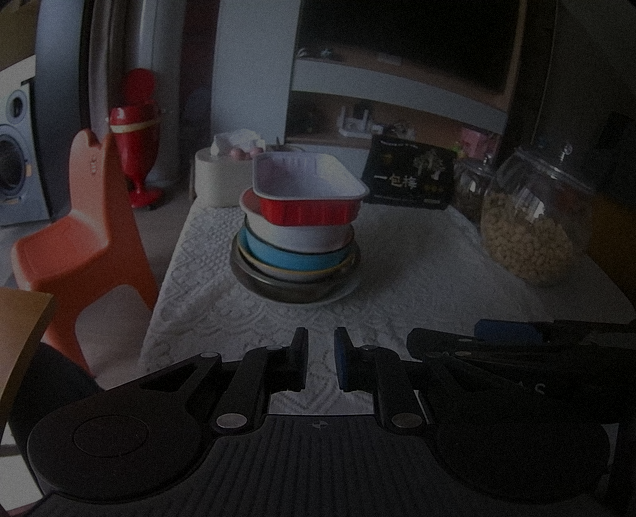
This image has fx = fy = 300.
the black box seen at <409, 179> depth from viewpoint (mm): 675
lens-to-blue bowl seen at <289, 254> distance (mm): 330
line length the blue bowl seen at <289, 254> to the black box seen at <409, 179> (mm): 467
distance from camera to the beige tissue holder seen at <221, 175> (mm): 535
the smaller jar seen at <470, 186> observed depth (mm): 673
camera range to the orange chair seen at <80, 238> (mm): 613
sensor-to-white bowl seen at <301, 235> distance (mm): 321
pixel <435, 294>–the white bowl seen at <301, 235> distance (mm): 257
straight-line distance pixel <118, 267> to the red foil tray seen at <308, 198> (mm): 610
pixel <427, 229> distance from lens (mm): 624
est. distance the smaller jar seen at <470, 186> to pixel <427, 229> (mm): 196
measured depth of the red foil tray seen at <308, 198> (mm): 274
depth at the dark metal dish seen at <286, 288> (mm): 332
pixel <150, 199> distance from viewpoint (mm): 1324
